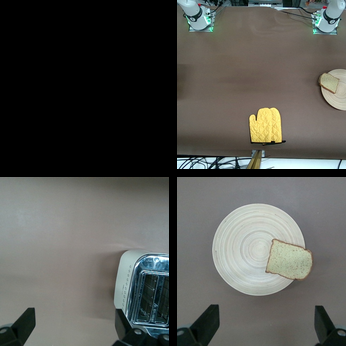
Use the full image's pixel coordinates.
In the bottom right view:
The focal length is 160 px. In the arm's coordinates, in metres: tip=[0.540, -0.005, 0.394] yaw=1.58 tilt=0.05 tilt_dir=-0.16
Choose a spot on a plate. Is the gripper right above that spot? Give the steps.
Plate: at (243, 250)
Where the gripper would land: (275, 251)
Offset right in the image ≈ -0.109 m
Offset up in the image ≈ 0.001 m
Image right, in the arm's axes = (cos(yaw), sin(yaw)) = (cos(1.58), sin(1.58)) = (-0.009, 1.000)
Image up, in the arm's axes = (-sin(yaw), cos(yaw)) = (-1.000, -0.009)
Move = offset right × image right + offset up × image up = -0.109 × (-0.009, 1.000) + 0.001 × (-1.000, -0.009) = (0.000, -0.109) m
New position = tip + move = (0.540, -0.005) + (0.000, -0.109) = (0.540, -0.114) m
Distance to move = √(0.000² + (-0.109)²) = 0.109 m
Lined up (within 0.02 m)? 0.109 ≥ 0.02, so no
